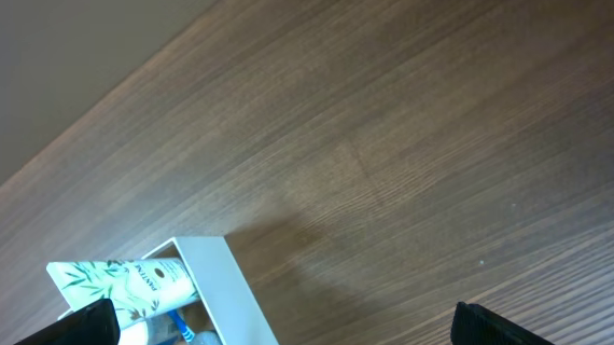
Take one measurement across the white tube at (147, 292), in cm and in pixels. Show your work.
Physical span ≈ 12.3 cm
Edge pixels: (62, 296), (195, 291)
Span in the image = √((195 - 62)² + (296 - 291)²) = 133 px
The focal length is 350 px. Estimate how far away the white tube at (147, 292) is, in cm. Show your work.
Depth = focal length × physical span / span in the image = 350 × 12.3 / 133 = 32.4 cm
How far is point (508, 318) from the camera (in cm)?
34.9
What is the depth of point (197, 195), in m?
0.483
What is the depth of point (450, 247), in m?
0.374
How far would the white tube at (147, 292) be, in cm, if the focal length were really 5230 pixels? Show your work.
Depth = focal length × physical span / span in the image = 5230 × 12.3 / 133 = 483.7 cm
